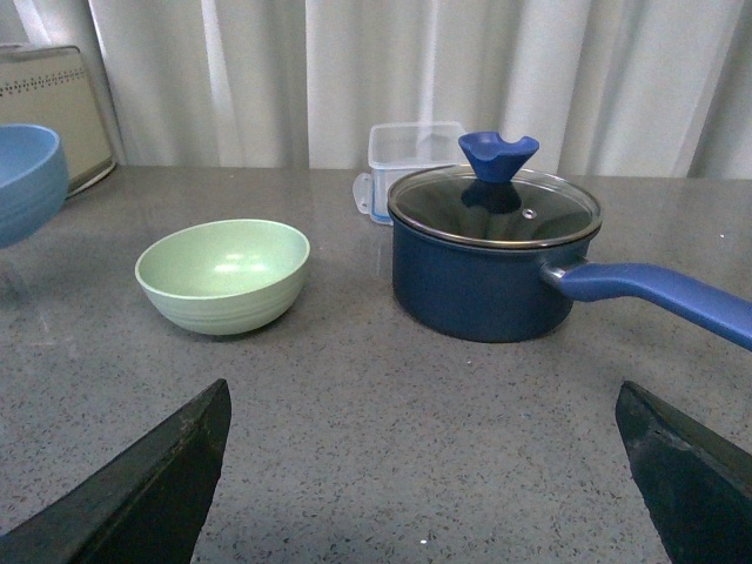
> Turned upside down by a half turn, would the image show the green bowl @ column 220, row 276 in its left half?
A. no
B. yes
A
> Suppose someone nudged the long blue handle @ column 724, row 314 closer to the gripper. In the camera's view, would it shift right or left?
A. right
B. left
B
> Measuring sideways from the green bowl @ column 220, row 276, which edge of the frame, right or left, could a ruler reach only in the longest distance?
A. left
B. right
B
